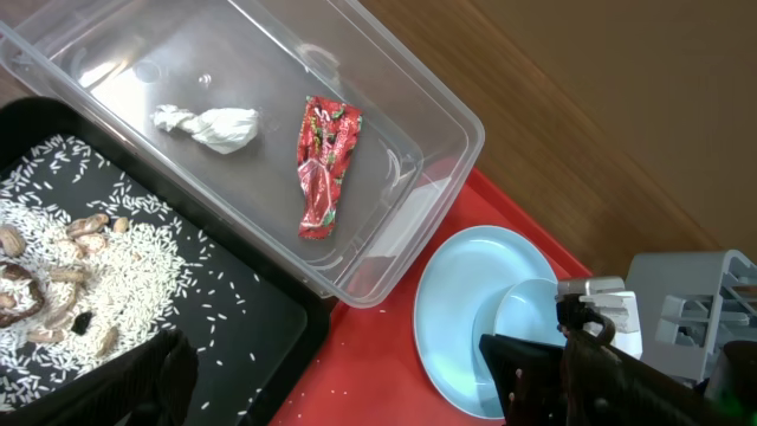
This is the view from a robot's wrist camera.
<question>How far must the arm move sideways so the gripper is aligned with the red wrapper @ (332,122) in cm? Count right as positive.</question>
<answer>-4.4</answer>
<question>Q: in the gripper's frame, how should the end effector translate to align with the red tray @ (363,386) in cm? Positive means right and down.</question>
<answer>(-1.3, +21.1)</answer>
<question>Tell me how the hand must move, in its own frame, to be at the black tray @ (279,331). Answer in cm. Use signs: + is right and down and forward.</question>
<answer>(-8.2, +15.6, +17.2)</answer>
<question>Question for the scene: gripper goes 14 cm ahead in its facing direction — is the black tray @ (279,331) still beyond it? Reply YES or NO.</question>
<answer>YES</answer>
